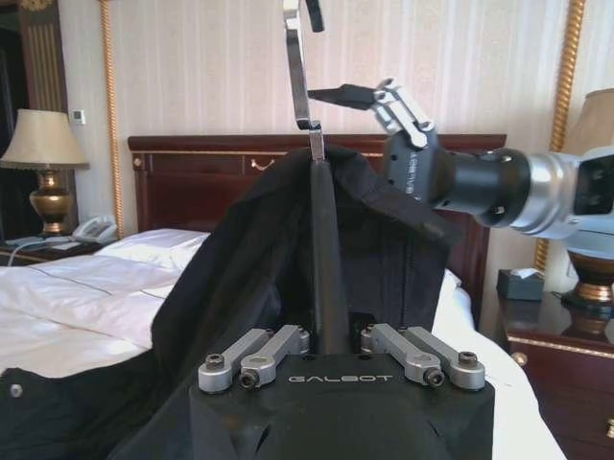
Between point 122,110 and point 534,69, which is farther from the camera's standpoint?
point 122,110

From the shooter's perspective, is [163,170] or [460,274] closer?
[460,274]

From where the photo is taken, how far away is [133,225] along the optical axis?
2.367 m

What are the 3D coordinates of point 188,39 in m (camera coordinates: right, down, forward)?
(-0.641, -1.045, 2.019)

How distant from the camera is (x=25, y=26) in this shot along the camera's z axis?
241.3 cm

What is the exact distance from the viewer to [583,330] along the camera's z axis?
1164 mm

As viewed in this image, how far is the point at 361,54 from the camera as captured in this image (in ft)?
5.618

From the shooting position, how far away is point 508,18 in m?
1.489

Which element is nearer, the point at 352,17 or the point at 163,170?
the point at 352,17

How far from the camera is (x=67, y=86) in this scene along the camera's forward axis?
239.5 cm

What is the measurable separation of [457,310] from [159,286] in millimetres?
997

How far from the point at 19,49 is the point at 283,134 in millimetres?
2632

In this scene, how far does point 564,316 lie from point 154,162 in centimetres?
208.0

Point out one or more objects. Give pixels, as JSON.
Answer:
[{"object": "black cloth", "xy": [289, 260]}, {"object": "metal hook", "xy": [299, 67]}]

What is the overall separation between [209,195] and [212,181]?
0.078m

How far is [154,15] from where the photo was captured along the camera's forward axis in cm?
206.9

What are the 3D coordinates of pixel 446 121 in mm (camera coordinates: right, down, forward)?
(598, -488, 1628)

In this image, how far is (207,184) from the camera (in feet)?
6.799
